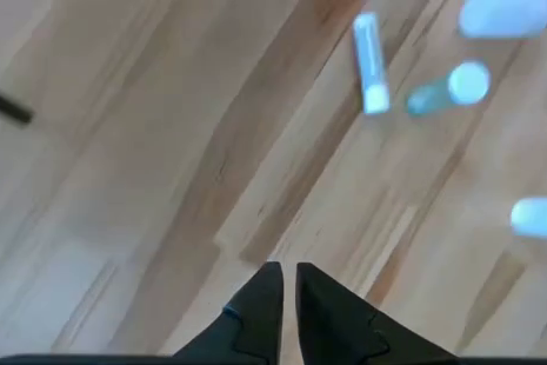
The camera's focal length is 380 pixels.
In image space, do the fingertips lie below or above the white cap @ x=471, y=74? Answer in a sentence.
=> The fingertips appear below the white cap @ x=471, y=74 in the picture.
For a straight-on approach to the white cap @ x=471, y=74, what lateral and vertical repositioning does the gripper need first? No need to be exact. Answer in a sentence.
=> The sideways and vertical offset from the gripper's axis to the white cap @ x=471, y=74 is 13 centimeters to the right and 6 centimeters up.
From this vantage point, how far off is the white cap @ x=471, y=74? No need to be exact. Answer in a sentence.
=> Measured from the camera, the white cap @ x=471, y=74 is 25 centimeters away.
